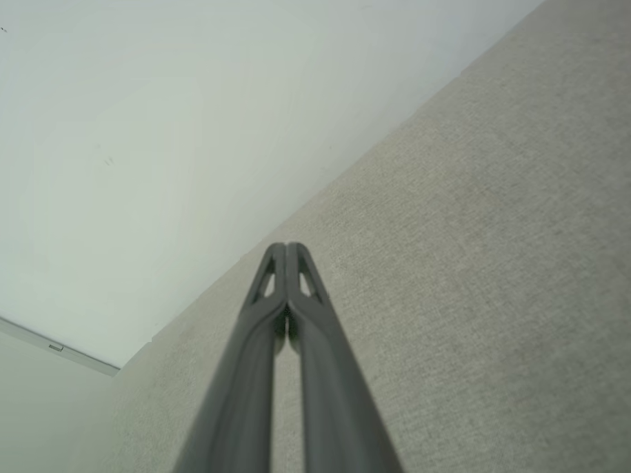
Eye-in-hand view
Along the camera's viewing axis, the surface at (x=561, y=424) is 5.7 inches out.
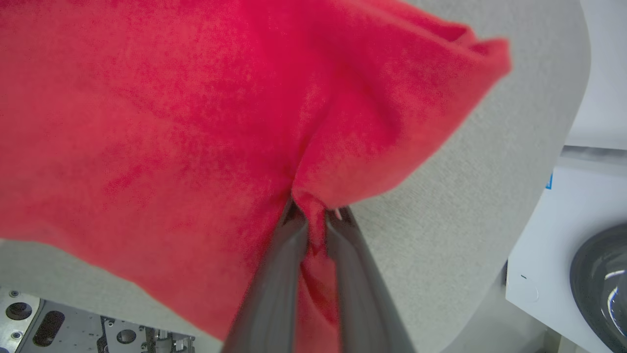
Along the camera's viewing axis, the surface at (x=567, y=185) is 23.9 inches out.
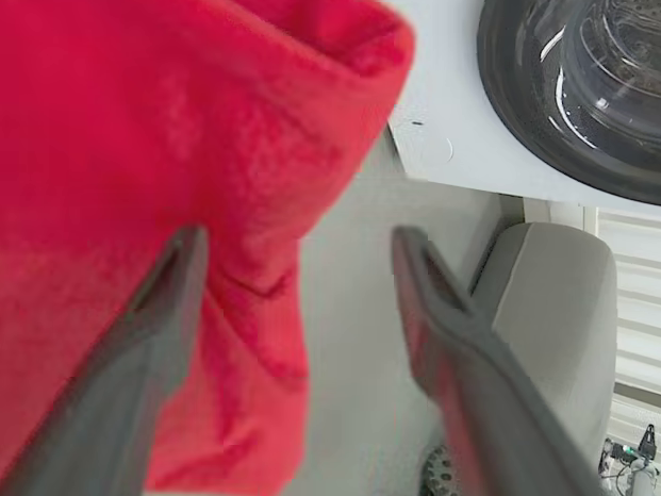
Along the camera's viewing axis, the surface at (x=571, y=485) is 2.5 inches out.
